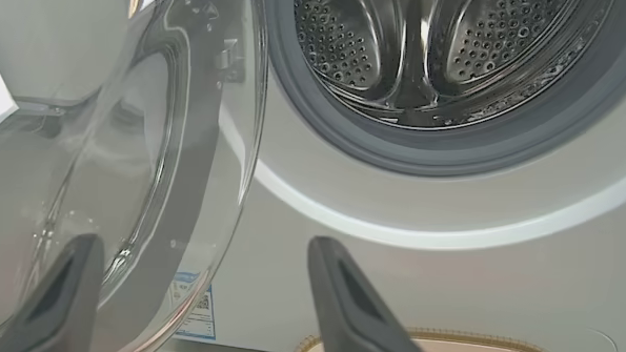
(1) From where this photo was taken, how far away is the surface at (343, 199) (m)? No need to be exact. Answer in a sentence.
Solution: The range from the camera to the surface at (343, 199) is 0.52 meters.
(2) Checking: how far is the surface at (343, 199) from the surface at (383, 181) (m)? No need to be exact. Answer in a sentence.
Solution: The segment joining the surface at (343, 199) and the surface at (383, 181) has a length of 0.04 meters.
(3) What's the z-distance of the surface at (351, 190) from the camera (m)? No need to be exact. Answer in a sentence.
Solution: The surface at (351, 190) has a depth from the camera of 0.52 meters.
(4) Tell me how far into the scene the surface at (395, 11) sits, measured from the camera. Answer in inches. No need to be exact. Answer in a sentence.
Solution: The surface at (395, 11) sits 30 inches from the camera.
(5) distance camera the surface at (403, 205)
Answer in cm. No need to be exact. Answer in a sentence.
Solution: Along the camera's viewing axis, the surface at (403, 205) is 52 centimeters out.
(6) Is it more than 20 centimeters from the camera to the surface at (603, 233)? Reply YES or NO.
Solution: YES.
